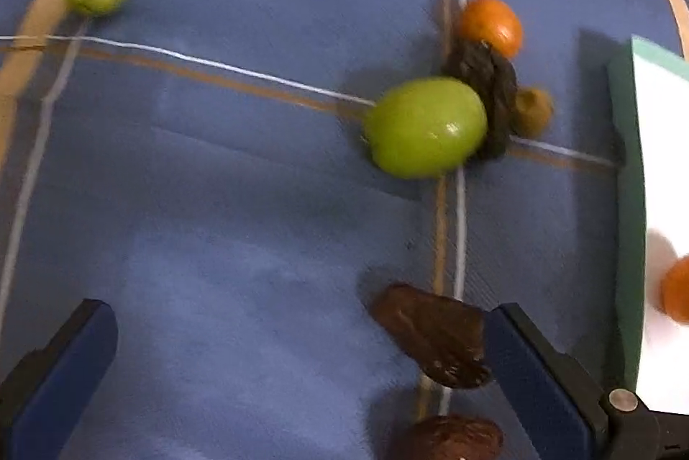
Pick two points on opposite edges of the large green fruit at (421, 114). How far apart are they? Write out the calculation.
Actual size ~ 3.9 cm
Edge pixels: (410, 82), (442, 173)
Apparent size = sqrt((442 - 410)**2 + (173 - 82)**2) = 96 px
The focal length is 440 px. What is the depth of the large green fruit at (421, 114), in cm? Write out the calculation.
Distance from the camera = focal length * actual size / apparent size = 440 * 3.9 / 96 = 17.9 cm
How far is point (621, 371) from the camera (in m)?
0.154
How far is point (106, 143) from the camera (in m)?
0.191
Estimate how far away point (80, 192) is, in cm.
18.3
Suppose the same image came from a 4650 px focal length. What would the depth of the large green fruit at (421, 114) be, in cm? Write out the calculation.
Distance from the camera = focal length * actual size / apparent size = 4650 * 3.9 / 96 = 188.9 cm
